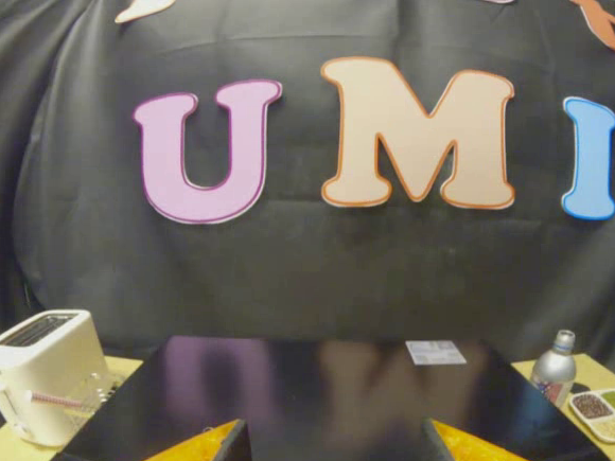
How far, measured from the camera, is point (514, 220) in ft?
1.810

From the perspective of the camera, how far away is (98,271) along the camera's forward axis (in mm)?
634

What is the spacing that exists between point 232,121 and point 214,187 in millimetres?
138

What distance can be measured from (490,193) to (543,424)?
488 mm

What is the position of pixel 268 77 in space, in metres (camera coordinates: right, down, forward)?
(-0.076, -0.321, 0.572)

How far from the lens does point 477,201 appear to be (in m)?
0.551

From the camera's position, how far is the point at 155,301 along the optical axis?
24.71 inches

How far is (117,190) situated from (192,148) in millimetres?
184

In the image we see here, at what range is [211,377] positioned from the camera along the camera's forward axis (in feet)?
0.760

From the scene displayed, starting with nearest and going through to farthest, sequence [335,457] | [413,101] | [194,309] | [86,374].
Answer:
[335,457] < [86,374] < [413,101] < [194,309]

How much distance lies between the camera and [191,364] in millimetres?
253

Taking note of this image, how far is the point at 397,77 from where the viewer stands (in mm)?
541

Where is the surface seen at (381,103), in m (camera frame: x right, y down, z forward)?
(0.116, -0.253, 0.547)

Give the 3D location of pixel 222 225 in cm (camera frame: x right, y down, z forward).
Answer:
(-15.0, -1.4, 60.0)

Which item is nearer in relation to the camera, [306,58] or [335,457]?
[335,457]

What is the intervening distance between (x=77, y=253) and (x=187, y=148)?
34.9cm

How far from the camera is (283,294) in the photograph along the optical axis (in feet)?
1.967

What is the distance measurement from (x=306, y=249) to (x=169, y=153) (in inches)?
13.11

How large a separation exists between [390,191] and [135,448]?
1.728 feet

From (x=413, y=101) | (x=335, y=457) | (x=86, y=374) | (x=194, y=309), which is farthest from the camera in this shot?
(x=194, y=309)

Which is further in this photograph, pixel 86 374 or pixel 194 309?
pixel 194 309

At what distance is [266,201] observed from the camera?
58.8cm
